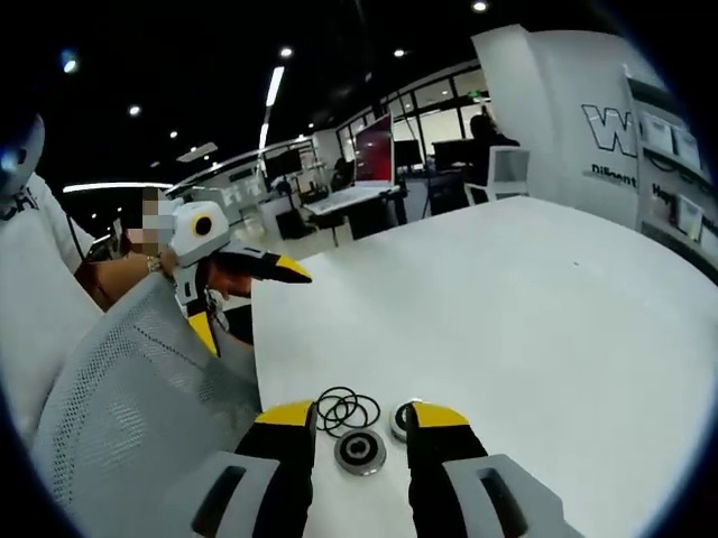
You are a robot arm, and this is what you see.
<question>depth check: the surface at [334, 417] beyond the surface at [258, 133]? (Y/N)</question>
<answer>N</answer>
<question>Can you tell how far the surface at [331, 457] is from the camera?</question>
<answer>approximately 169 millimetres</answer>
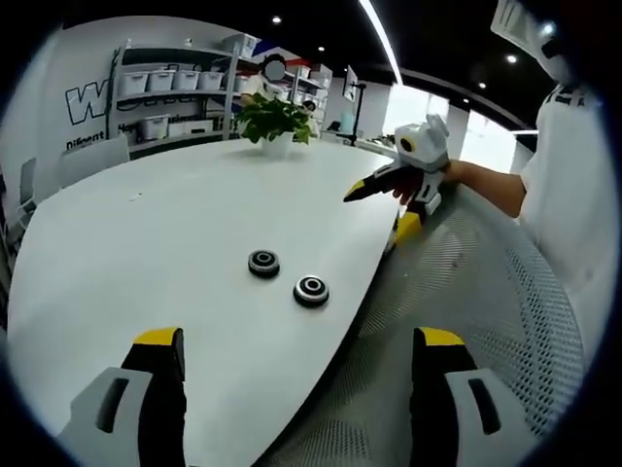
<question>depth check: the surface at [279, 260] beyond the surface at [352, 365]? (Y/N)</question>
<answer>Y</answer>
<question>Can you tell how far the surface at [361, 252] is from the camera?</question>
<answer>approximately 354 millimetres</answer>
